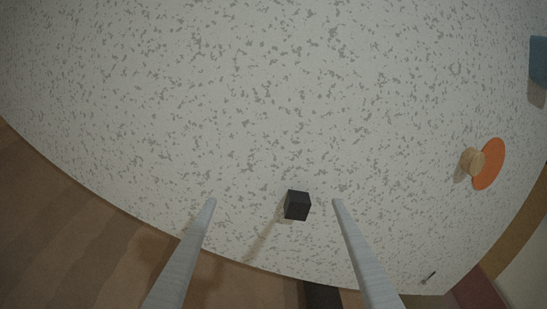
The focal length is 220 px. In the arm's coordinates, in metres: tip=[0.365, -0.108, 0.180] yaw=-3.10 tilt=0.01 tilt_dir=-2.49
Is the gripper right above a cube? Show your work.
Cube: pixel (297, 205)
Going straight down, the gripper lands at: (273, 156)
Offset right in the picture ≈ 0.025 m
Offset up in the picture ≈ -0.046 m
Picture right, in the arm's axes = (cos(yaw), sin(yaw)) = (cos(-3.10), sin(-3.10)) = (-0.999, -0.042)
Picture up, in the arm's axes = (-sin(yaw), cos(yaw)) = (0.042, -0.999)
Move = offset right · picture right + offset up · picture up = 0.025 · (-0.999, -0.042) + (-0.046) · (0.042, -0.999) = (-0.027, 0.045) m
New position = tip + move = (0.365, -0.108) + (-0.027, 0.045) = (0.338, -0.063) m
Distance to move = √((-0.027)² + 0.045²) = 0.052 m
Lined up (within 0.02 m)? 0.052 ≥ 0.02, so no
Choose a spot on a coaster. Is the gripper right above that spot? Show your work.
Coaster: pixel (491, 163)
Going straight down, the gripper lands at: (273, 156)
Offset right in the picture ≈ 0.369 m
Offset up in the picture ≈ -0.011 m
Picture right, in the arm's axes = (cos(yaw), sin(yaw)) = (cos(-3.10), sin(-3.10)) = (-0.999, -0.042)
Picture up, in the arm's axes = (-sin(yaw), cos(yaw)) = (0.042, -0.999)
Move = offset right · picture right + offset up · picture up = 0.369 · (-0.999, -0.042) + (-0.011) · (0.042, -0.999) = (-0.369, -0.005) m
New position = tip + move = (0.365, -0.108) + (-0.369, -0.005) = (-0.004, -0.113) m
Distance to move = √((-0.369)² + (-0.005)²) = 0.369 m
Lined up (within 0.02 m)? 0.369 ≥ 0.02, so no
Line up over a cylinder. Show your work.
Cylinder: pixel (472, 161)
Going straight down, the gripper lands at: (273, 156)
Offset right in the picture ≈ 0.273 m
Offset up in the picture ≈ 0.004 m
Picture right, in the arm's axes = (cos(yaw), sin(yaw)) = (cos(-3.10), sin(-3.10)) = (-0.999, -0.042)
Picture up, in the arm's axes = (-sin(yaw), cos(yaw)) = (0.042, -0.999)
Move = offset right · picture right + offset up · picture up = 0.273 · (-0.999, -0.042) + 0.004 · (0.042, -0.999) = (-0.273, -0.015) m
New position = tip + move = (0.365, -0.108) + (-0.273, -0.015) = (0.092, -0.123) m
Distance to move = √((-0.273)² + (-0.015)²) = 0.273 m
Lined up to begin with (within 0.02 m)? 0.273 ≥ 0.02, so no
